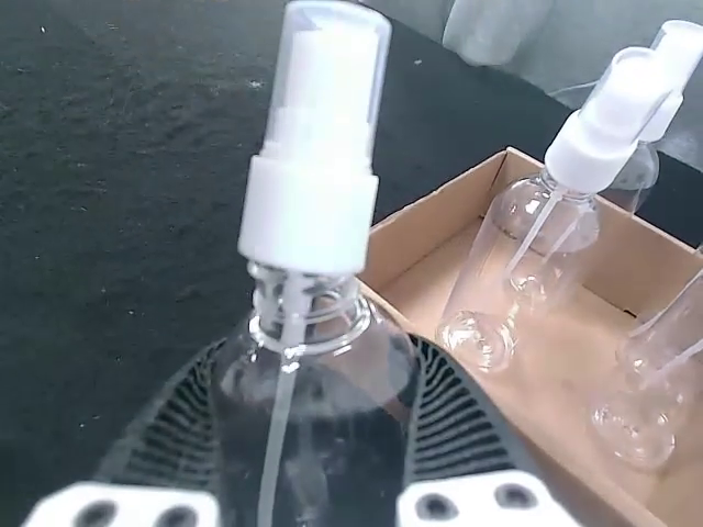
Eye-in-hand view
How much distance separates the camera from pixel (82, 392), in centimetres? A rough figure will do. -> 20
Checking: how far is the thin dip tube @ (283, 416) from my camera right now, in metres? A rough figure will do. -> 0.09
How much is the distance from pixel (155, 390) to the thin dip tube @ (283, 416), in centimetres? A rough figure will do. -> 13
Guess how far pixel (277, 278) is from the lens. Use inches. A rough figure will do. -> 3
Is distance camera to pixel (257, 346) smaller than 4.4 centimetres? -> No.
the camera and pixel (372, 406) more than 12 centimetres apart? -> No.
